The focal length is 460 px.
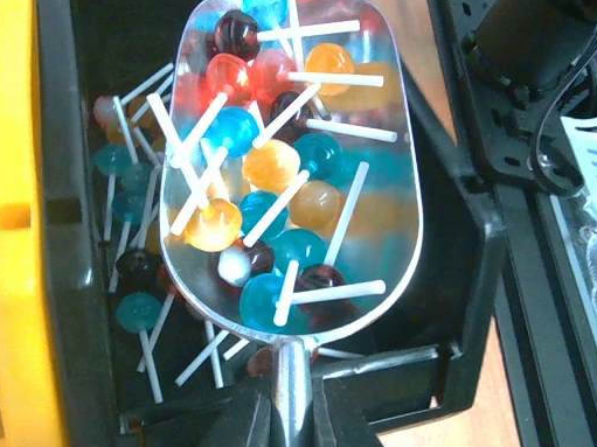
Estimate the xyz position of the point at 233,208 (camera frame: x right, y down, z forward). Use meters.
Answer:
(-0.016, -0.004, 0.111)

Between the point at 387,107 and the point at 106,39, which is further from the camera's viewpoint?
the point at 106,39

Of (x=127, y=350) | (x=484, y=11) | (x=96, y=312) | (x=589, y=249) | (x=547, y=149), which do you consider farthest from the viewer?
(x=484, y=11)

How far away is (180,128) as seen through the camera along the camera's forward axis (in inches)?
4.65

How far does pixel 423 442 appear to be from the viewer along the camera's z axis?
0.181m

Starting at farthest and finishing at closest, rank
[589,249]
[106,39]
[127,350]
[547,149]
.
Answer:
[547,149] > [589,249] > [106,39] > [127,350]

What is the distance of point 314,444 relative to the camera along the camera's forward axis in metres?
0.076

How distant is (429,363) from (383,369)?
16mm

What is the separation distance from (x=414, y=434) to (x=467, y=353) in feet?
0.212

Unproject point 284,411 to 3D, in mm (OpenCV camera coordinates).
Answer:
(-2, 32, 77)

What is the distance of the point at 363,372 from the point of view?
0.130 metres

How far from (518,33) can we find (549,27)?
18mm

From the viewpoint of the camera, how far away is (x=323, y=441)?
6.7 cm

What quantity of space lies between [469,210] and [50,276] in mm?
107

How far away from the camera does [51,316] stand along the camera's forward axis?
3.73 inches

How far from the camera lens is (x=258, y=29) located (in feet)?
0.428

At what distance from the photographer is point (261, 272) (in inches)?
4.39

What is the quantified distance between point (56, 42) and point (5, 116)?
0.031 meters

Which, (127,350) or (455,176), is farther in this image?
(127,350)

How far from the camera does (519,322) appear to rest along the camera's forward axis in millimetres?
228

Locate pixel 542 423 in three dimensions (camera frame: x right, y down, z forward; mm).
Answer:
(110, 90, 203)

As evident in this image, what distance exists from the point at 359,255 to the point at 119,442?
0.074 metres

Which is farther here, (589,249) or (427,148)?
(589,249)
